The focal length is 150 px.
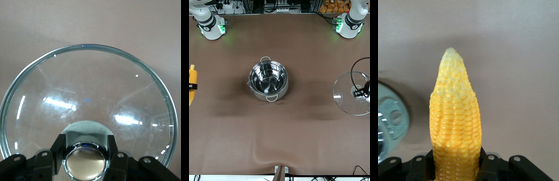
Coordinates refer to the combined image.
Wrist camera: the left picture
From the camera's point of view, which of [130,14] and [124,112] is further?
[124,112]

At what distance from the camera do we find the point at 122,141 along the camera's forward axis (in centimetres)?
38.4

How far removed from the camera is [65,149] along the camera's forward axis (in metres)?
0.152

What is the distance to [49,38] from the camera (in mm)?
365

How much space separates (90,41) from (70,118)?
21.4 cm

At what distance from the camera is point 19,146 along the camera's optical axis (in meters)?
0.370

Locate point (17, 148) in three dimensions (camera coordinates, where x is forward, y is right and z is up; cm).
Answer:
(35.9, -17.9, -14.1)

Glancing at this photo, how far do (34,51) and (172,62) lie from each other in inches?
13.67

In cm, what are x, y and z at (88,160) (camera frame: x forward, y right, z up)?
(15.0, -0.2, -7.3)

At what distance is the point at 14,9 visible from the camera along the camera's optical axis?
35.5 centimetres

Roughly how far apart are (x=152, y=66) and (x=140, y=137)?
7.28 inches

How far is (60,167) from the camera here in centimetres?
21.4

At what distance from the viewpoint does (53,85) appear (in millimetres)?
403

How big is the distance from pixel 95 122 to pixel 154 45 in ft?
0.847

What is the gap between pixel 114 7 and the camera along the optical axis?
13.19 inches

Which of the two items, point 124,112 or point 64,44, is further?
point 124,112

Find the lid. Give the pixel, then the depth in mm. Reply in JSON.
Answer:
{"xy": [86, 94], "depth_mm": 435}

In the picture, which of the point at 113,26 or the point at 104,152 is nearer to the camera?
the point at 104,152
